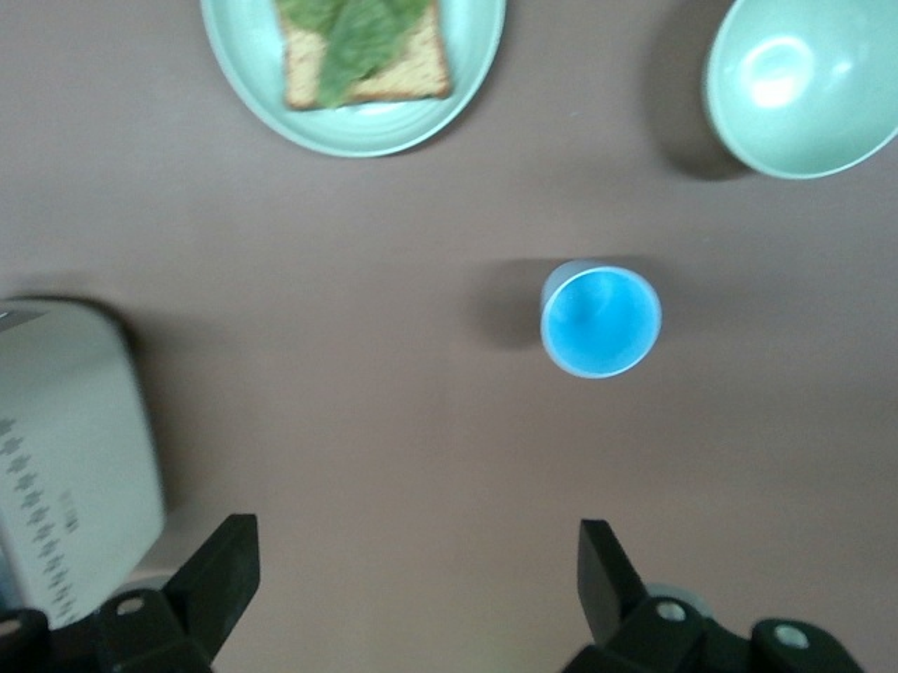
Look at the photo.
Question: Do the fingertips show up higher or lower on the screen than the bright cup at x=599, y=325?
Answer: lower

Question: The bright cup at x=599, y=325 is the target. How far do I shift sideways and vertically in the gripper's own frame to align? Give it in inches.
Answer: 5.0 right, 2.0 up

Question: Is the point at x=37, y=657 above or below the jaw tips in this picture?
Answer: below

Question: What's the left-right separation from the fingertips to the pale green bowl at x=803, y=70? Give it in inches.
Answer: 9.9 right

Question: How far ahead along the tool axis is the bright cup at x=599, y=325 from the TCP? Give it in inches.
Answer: 10.9

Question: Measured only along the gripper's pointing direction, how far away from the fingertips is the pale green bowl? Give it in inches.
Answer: 9.0

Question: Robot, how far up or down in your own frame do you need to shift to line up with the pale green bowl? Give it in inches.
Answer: 9.1 up

